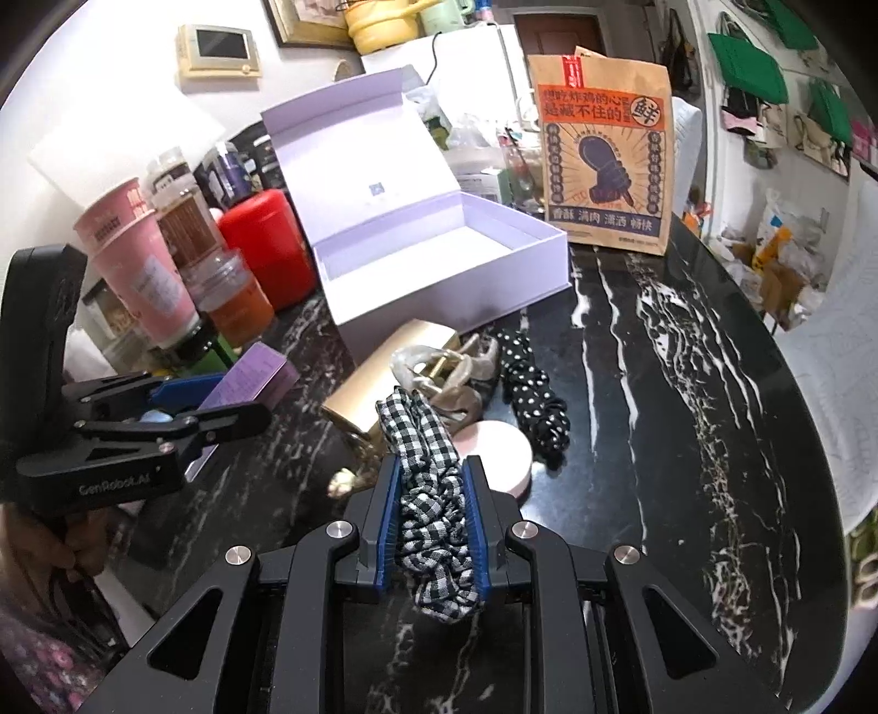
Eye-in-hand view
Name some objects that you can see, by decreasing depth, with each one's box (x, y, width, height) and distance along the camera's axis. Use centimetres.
1. red plastic container: [217, 189, 100, 121]; 34.3 cm
2. glass jar: [188, 250, 86, 97]; 30.8 cm
3. glass jar: [151, 172, 74, 115]; 28.2 cm
4. brown paper bag: [528, 48, 146, 207]; 25.6 cm
5. black polka dot scrunchie: [497, 330, 73, 131]; 19.0 cm
6. pink round compact: [453, 420, 80, 78]; 18.2 cm

